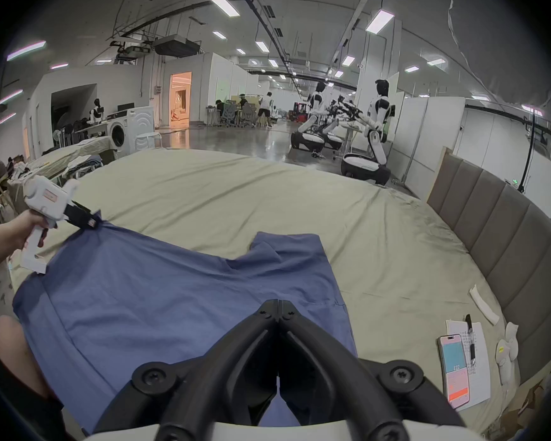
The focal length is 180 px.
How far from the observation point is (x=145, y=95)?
4.839m

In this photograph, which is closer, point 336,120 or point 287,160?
point 287,160

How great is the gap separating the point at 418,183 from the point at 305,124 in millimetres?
2531

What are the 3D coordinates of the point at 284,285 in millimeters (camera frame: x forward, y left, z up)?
(286, -15, -108)

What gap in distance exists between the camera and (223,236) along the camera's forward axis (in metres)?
0.382

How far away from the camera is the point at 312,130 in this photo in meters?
4.096

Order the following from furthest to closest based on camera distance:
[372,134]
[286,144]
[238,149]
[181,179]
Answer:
[286,144]
[238,149]
[372,134]
[181,179]

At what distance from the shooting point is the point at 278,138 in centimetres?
489.0

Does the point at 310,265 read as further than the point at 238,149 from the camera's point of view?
No

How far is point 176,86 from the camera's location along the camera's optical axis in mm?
5688

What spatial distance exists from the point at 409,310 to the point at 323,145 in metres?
3.905

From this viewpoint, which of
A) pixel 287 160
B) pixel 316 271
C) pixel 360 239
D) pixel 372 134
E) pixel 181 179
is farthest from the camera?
pixel 287 160

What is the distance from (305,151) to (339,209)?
11.606 feet

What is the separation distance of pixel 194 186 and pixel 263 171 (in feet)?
1.072

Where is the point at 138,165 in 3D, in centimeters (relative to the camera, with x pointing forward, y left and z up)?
(74.4, 72.2, 29.7)

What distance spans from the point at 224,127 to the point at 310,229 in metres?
6.858

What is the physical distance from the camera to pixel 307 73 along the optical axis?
20.150 ft

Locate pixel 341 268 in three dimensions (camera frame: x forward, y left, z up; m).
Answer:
(0.348, -0.136, -0.099)

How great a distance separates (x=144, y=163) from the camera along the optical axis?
0.770 m

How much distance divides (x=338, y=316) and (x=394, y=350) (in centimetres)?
12.2

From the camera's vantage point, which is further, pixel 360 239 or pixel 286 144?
pixel 286 144

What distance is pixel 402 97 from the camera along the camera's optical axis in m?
2.736

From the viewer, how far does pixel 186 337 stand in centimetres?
19.1
